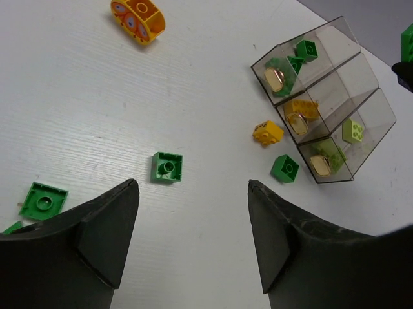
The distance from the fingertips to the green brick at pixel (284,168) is 27.4 cm.
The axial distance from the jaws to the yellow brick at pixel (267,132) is 18.4 cm.
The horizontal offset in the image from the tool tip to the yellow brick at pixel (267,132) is 10.2 cm to the right.
